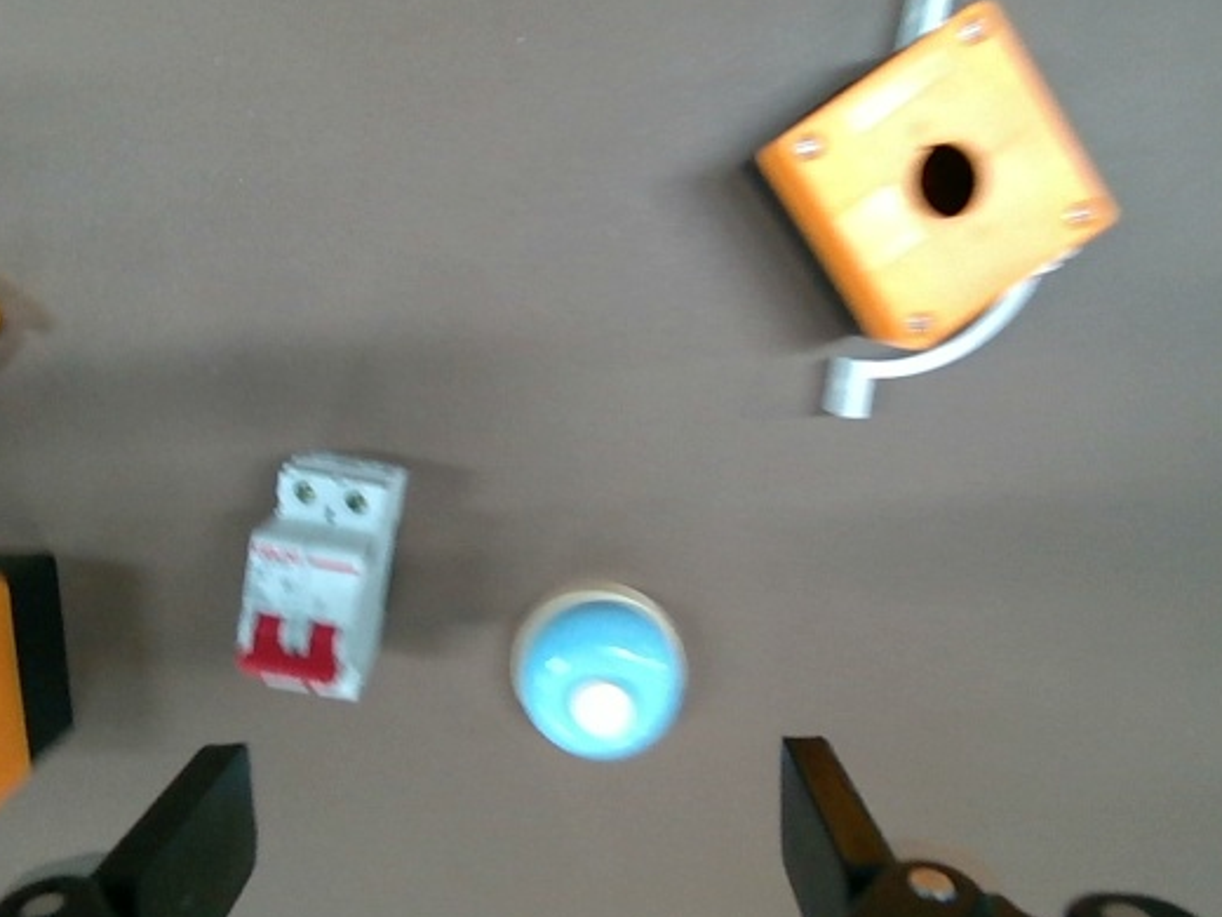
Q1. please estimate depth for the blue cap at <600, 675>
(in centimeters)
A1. around 32.2 cm

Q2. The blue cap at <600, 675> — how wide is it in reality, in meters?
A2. around 0.065 m

